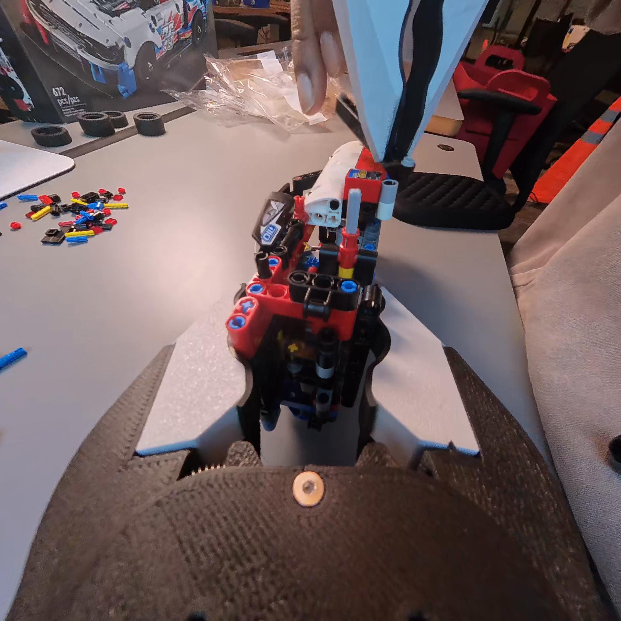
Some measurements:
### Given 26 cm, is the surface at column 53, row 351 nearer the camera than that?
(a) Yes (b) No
a

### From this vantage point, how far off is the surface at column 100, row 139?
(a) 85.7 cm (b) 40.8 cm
b

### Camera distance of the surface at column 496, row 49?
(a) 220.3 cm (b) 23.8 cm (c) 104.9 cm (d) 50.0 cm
c

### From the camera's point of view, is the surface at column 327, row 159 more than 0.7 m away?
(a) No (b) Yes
a

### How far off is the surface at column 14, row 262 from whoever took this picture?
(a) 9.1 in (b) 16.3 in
a

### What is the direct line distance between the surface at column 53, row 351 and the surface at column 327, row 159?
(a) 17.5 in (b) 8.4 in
a

